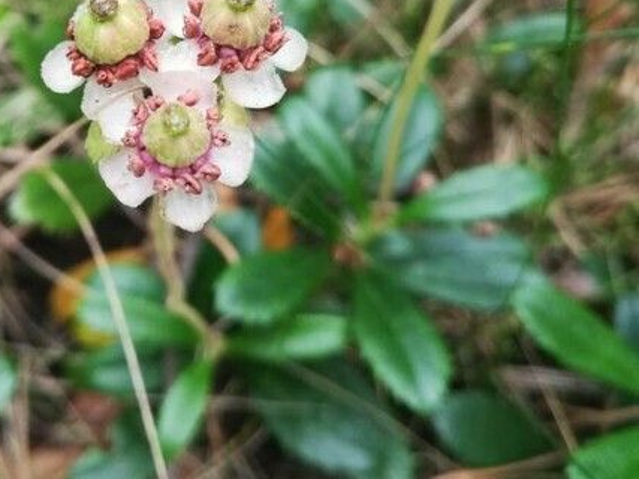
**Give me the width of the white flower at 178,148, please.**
Probably around 13 mm.

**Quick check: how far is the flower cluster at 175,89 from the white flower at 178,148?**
My estimate is 7 mm.

